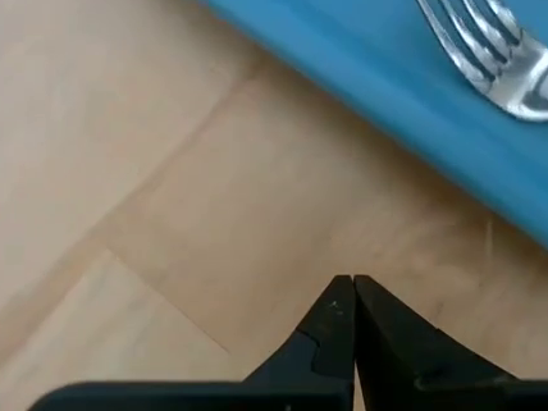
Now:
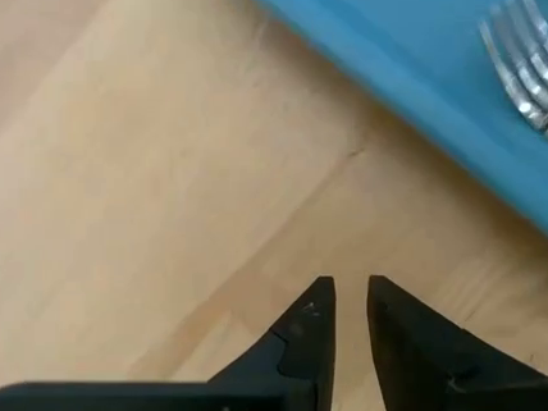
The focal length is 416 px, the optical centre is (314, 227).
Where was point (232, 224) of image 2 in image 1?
[112, 158]
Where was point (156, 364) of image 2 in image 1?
[24, 313]
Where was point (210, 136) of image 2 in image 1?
[90, 61]
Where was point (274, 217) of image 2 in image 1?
[159, 150]
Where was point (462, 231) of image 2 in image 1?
[366, 168]
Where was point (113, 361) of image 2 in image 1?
out of view
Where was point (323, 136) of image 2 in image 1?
[214, 63]
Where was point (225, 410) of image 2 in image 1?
on the gripper
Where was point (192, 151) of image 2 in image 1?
[69, 78]
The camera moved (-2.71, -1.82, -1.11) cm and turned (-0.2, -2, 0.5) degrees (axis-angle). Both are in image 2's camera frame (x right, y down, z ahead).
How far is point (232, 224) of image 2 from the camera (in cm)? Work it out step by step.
Match in image 1: (112, 158)
Lens distortion: small
Corrected for the turn = (112, 158) rotated by (0.2, 2, -0.5) degrees = (129, 159)
Disparity in x = 129 − 232 = -103 px
Pixels from centre = 129 − 314 = -185 px
Depth = (focal length × move right − pixels from centre × move ahead) / disparity = (416 × (-2.71) − (-185) × (-1.11)) / (-103) = (-1127.36 − 205.35) / (-103) = -1332.71 / (-103) = 12.9 cm
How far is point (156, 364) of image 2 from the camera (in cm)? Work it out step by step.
Match in image 1: (24, 313)
Lens distortion: small
Corrected for the turn = (24, 313) rotated by (0.2, 2, -0.5) degrees = (46, 312)
Disparity in x = 46 − 156 = -110 px
Pixels from centre = 46 − 314 = -268 px
Depth = (focal length × move right − pixels from centre × move ahead) / disparity = (416 × (-2.71) − (-268) × (-1.11)) / (-110) = (-1127.36 − 297.48) / (-110) = -1424.84 / (-110) = 13.0 cm
